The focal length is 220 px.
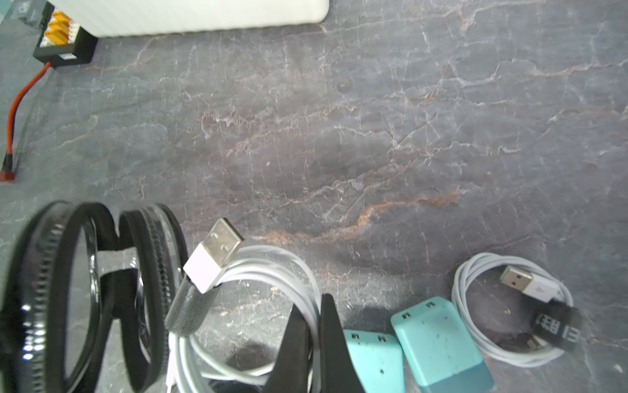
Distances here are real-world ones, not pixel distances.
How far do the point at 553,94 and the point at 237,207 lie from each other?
286 mm

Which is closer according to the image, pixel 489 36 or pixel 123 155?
pixel 489 36

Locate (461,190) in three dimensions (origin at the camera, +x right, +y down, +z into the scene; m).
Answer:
(0.124, 0.000, 0.177)

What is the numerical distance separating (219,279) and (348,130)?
0.534 ft

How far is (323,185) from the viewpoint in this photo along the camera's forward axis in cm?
19.7

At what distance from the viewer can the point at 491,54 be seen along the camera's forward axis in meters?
0.199

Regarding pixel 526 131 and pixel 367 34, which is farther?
pixel 367 34

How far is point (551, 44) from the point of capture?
192 millimetres

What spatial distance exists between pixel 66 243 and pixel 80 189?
7.72 inches

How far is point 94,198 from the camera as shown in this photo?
0.772ft

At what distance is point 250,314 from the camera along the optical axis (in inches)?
7.16

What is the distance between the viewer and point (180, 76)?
0.255 m

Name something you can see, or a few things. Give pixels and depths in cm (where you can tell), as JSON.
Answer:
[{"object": "held cable", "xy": [269, 263]}, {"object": "fuzzy grey strap", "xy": [190, 309], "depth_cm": 8.6}, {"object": "matte teal adapter", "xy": [370, 361], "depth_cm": 14.0}]

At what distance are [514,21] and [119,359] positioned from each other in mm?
455

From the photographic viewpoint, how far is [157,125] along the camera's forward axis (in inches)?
9.60

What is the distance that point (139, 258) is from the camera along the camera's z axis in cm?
12.0

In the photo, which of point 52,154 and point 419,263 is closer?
point 419,263

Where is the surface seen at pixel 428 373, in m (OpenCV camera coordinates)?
(0.073, 0.103, 0.133)
